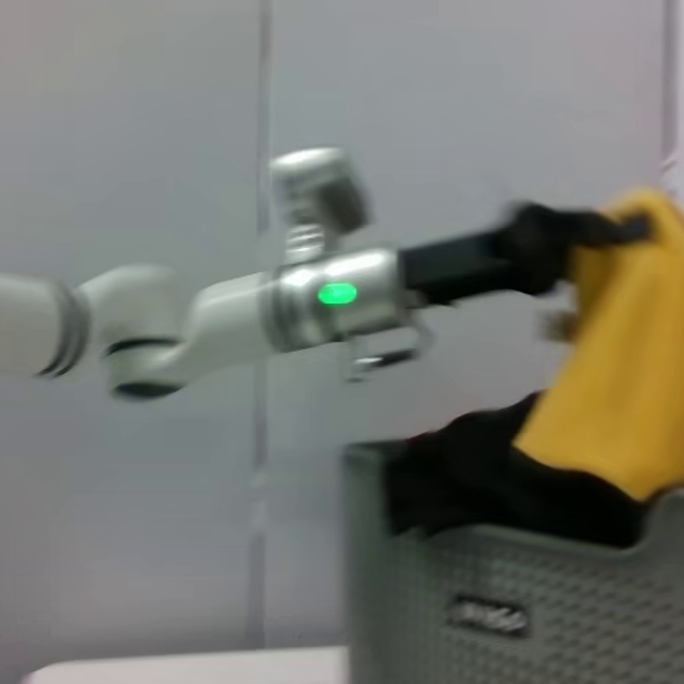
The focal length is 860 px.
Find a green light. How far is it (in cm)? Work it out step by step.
Pixel: (334, 292)
Endpoints: (318, 293), (356, 293)
Size in the image = 356 - 318 = 38 px
Physical size ≈ 2.4 cm
Depth = focal length * physical size / size in the image = 860 * 2.4 / 38 = 54.3 cm
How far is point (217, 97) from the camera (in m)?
0.830
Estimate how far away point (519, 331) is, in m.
0.885
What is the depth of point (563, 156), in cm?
88.2
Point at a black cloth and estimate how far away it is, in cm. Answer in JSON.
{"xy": [458, 476], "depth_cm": 59.1}
